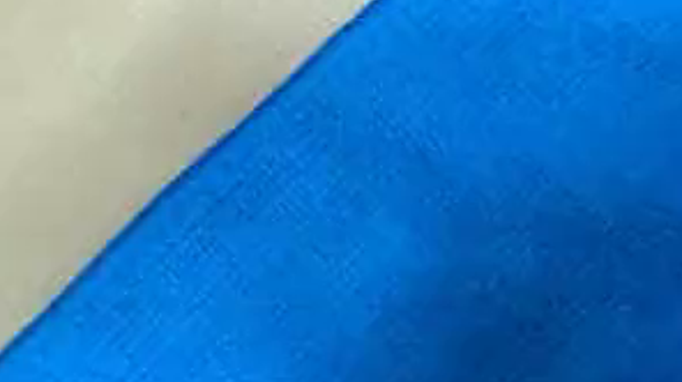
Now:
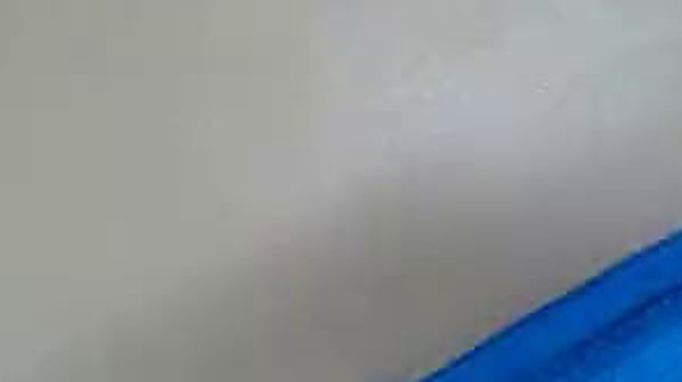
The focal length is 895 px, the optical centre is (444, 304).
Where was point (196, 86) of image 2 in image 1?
out of view
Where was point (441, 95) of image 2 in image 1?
out of view
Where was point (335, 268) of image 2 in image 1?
out of view
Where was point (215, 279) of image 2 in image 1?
out of view
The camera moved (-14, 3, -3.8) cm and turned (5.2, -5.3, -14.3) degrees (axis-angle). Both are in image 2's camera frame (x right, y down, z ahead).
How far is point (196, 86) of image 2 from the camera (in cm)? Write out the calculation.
Same point in image 1: out of view, so can't triangulate
Depth by eye ≈ 21.1 cm
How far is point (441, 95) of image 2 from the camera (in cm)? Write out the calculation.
Same point in image 1: out of view, so can't triangulate
Depth by eye ≈ 20.8 cm
